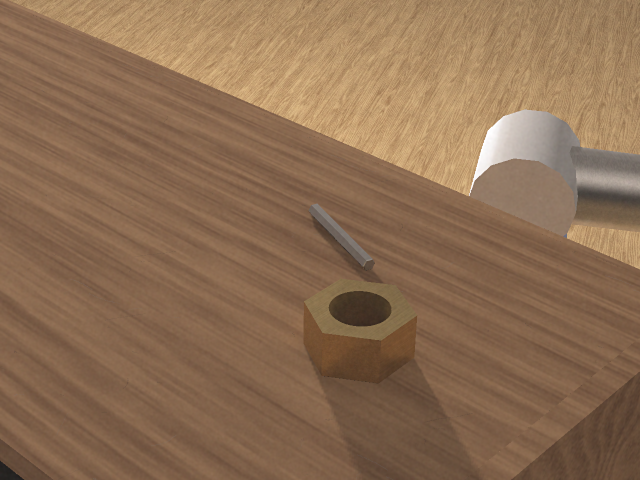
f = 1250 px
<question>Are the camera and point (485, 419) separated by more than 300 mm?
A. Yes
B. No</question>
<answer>A</answer>
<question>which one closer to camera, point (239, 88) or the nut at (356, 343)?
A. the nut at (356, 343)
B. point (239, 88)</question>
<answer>A</answer>
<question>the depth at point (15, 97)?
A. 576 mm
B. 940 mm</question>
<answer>A</answer>
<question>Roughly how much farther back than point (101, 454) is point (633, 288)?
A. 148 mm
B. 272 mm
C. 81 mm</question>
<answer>C</answer>
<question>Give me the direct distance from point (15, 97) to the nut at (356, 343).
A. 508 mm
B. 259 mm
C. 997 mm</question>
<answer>B</answer>
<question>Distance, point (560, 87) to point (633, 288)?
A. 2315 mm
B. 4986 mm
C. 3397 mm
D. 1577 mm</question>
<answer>C</answer>
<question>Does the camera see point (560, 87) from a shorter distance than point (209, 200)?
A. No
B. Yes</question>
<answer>A</answer>
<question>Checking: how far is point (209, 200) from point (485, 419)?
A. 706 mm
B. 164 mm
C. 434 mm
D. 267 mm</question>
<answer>B</answer>
